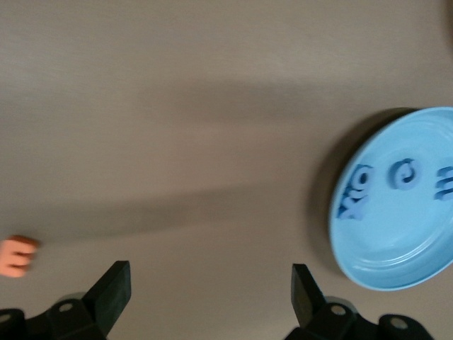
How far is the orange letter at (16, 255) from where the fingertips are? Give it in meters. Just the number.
0.163
